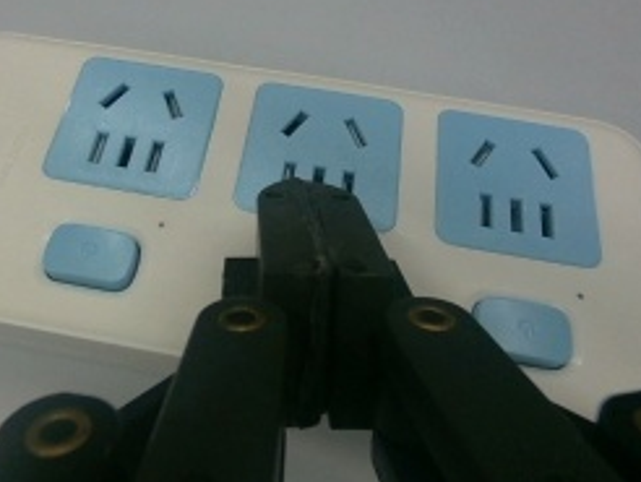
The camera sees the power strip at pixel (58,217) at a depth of 116 millimetres.
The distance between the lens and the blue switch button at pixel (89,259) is 111 millimetres.
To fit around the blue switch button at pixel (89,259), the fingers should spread 11 millimetres.
